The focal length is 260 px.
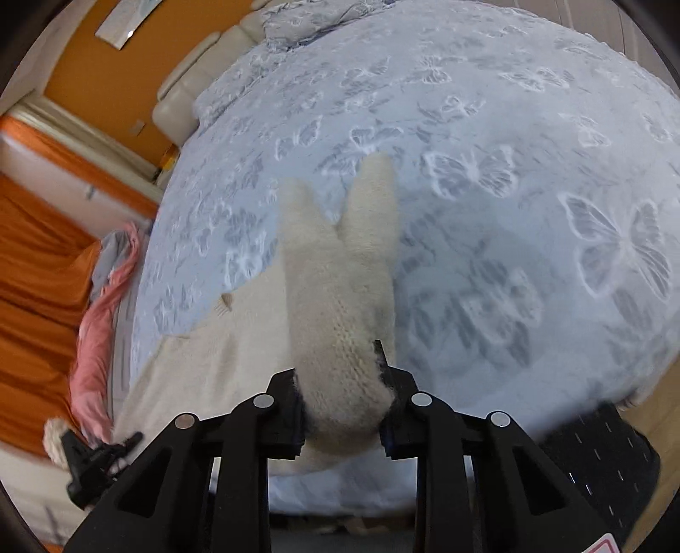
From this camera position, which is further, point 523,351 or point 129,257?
point 129,257

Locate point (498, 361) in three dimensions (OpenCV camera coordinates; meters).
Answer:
(0.134, 0.065, 0.190)

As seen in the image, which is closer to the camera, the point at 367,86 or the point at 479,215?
the point at 479,215

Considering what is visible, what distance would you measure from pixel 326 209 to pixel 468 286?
0.224m

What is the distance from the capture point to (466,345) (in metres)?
0.211

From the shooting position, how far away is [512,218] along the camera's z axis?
22.1cm

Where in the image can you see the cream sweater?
(336, 298)

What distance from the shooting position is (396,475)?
19.9 cm

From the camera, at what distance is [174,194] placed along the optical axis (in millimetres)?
956

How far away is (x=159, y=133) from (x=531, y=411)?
2575 millimetres

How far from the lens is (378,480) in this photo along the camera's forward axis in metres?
0.204

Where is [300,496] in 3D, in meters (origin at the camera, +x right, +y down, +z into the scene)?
(-0.049, 0.250, 0.235)

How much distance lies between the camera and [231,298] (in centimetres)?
39.7

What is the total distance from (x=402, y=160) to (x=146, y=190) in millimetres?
2125

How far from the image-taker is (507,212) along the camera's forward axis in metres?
0.225

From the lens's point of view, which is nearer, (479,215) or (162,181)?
(479,215)

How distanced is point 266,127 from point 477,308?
71.6 cm

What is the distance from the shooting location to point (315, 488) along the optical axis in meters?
0.231
